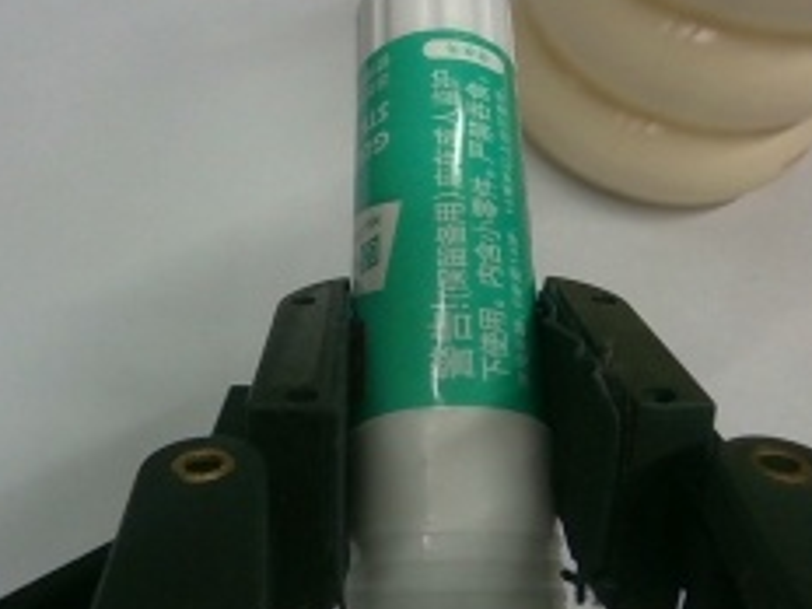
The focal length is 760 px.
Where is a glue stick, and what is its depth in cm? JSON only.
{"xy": [453, 572], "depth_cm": 8.2}
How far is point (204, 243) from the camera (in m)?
0.218
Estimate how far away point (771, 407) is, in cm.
20.5
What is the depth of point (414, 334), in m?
0.095
